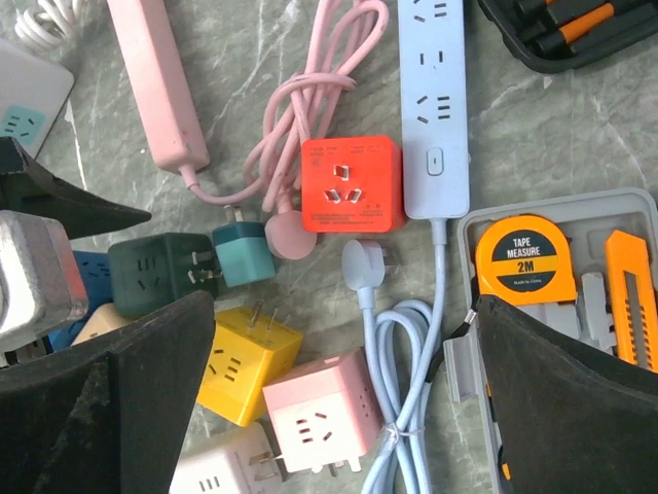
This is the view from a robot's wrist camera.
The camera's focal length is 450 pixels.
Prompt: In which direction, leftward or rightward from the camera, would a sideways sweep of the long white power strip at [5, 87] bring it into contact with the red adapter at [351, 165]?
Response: Rightward

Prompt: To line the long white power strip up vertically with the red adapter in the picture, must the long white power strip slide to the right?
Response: Yes

